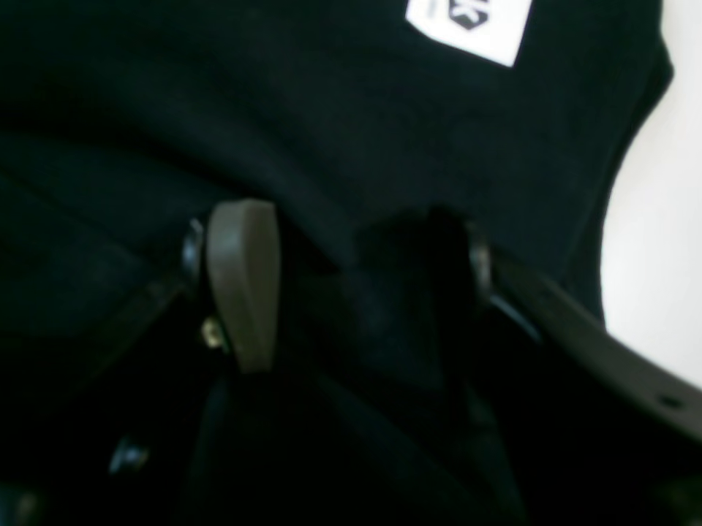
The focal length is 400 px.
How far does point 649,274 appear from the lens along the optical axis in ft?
0.39

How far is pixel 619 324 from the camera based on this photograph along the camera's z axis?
119 millimetres

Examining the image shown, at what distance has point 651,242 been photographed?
0.395 feet

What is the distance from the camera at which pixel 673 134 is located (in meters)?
0.12

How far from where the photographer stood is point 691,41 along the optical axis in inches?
4.85

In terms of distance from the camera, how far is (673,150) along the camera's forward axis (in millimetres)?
121

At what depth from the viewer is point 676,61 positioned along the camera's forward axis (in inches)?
4.82

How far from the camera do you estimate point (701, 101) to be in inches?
4.81

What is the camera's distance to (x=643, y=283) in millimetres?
120
